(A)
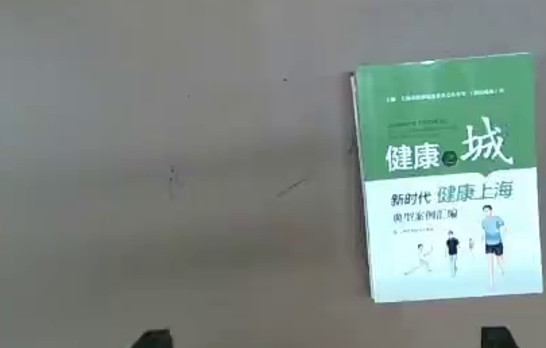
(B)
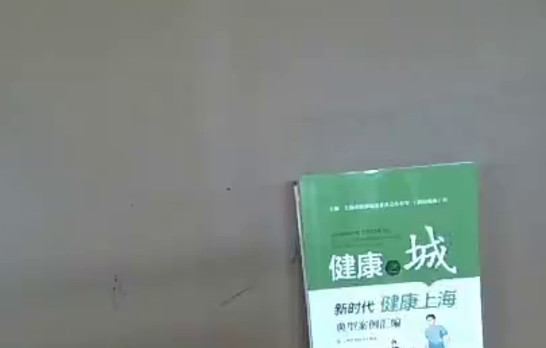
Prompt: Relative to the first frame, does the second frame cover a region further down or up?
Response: Up.

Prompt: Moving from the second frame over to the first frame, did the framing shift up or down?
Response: Down.

